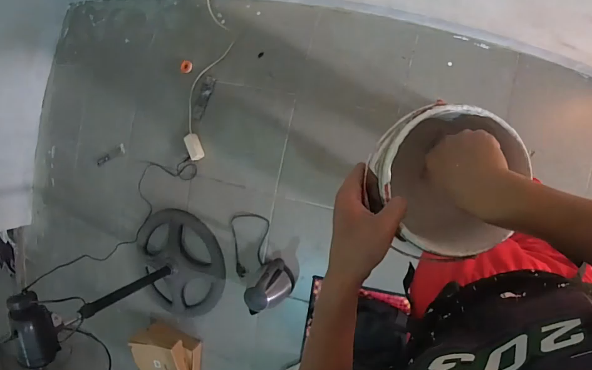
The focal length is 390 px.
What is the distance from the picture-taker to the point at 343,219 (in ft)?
1.345

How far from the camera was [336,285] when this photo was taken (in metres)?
0.394

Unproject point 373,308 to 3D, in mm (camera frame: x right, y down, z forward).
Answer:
(278, 466, 1375)

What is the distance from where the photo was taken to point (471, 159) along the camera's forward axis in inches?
14.21

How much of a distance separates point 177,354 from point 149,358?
16.0 centimetres

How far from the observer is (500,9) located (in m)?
0.944

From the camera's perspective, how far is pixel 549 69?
117.3 cm

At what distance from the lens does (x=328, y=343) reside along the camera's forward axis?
39.3 centimetres

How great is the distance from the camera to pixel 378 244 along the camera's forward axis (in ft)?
1.277

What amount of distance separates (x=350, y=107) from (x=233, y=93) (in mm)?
472

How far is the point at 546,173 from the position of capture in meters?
1.173

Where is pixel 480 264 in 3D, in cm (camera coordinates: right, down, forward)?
(27.7, 12.2, 52.8)

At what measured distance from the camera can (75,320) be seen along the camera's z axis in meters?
0.999

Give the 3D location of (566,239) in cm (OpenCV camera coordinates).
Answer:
(24.2, 4.9, 28.4)
